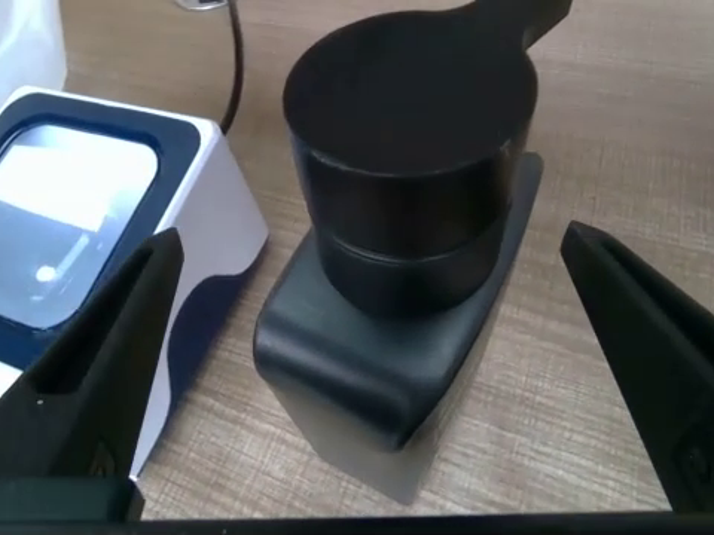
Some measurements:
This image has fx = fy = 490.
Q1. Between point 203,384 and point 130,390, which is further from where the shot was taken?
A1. point 203,384

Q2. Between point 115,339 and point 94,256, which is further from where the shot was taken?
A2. point 94,256

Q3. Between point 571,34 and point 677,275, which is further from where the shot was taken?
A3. point 571,34

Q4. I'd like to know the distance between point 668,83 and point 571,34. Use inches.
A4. ~2.4 inches

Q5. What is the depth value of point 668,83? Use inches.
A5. ~9.7 inches

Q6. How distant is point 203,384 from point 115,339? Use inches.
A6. ~4.0 inches

